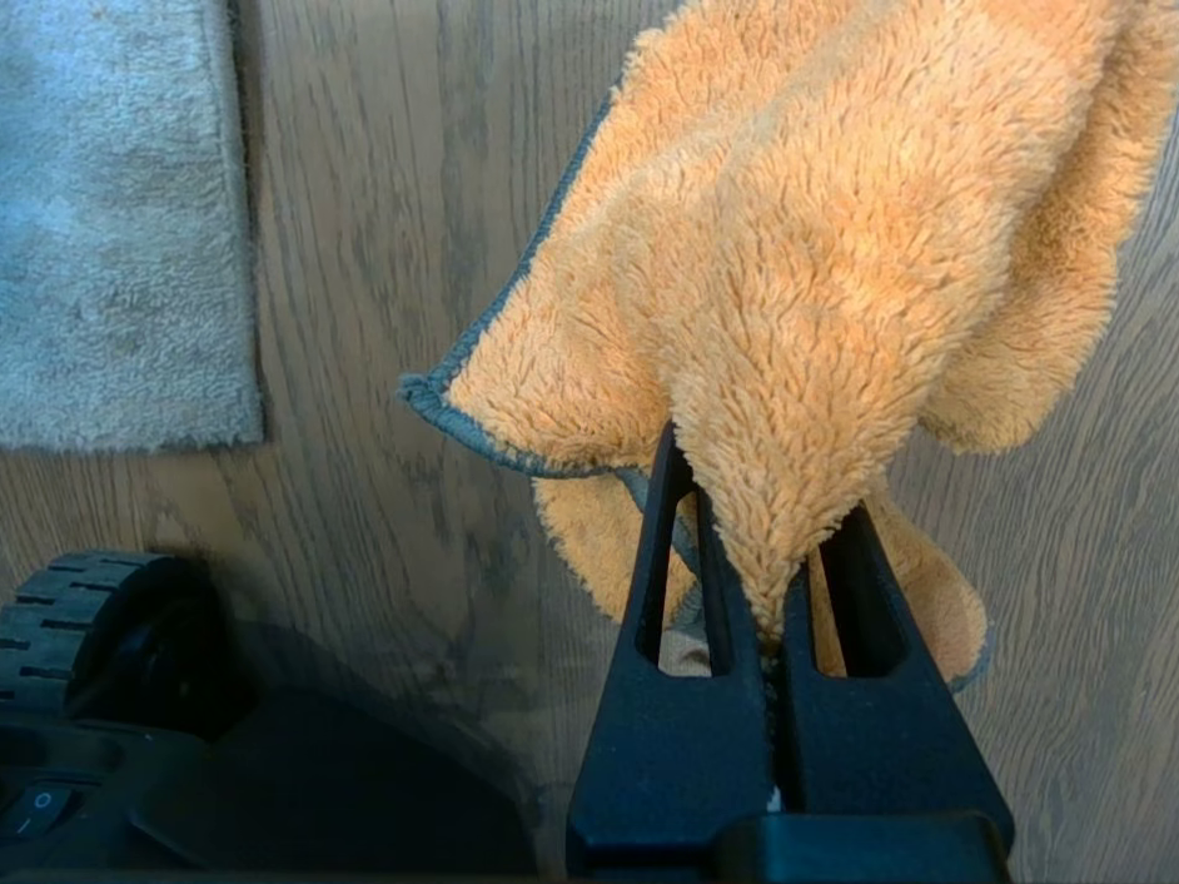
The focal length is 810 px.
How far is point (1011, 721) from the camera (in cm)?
52.5
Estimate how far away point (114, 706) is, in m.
0.416
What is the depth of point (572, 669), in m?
0.520
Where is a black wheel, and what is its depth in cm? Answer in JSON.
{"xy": [100, 592], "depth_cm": 41.7}
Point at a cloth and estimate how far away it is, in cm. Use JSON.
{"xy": [60, 185], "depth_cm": 40.4}
